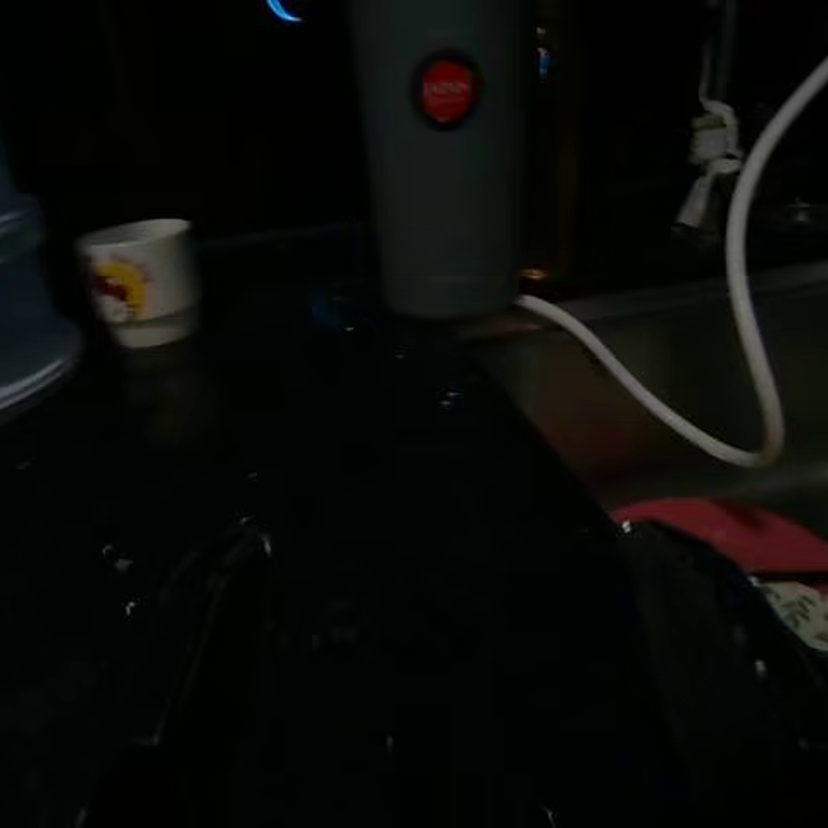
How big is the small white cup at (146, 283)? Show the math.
Real size ~ 7.5 cm
Edge pixels: (93, 294), (196, 274)
Size in pixels = sqrt((196 - 93)**2 + (294 - 274)**2) = 105 px
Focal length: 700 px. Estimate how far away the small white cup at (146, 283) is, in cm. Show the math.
Depth = focal length * real size / size in pixels = 700 * 7.5 / 105 = 50.0 cm
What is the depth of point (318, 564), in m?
0.28
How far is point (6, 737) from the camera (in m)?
0.22
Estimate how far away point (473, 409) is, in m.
0.40
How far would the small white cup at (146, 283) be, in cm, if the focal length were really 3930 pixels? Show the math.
Depth = focal length * real size / size in pixels = 3930 * 7.5 / 105 = 280.7 cm
